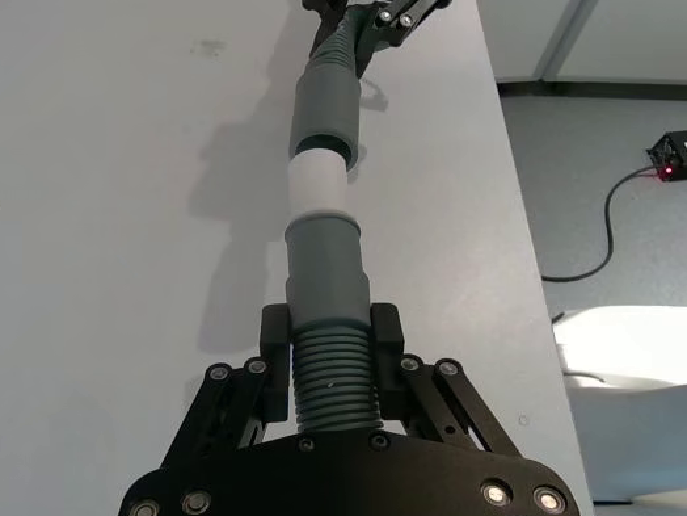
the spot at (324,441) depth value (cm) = 11.4
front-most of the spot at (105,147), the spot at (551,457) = spot at (551,457)
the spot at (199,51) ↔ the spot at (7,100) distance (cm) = 13.6
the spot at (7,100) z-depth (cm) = 33.9
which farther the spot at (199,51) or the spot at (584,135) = spot at (584,135)
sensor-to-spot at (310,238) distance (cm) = 16.9
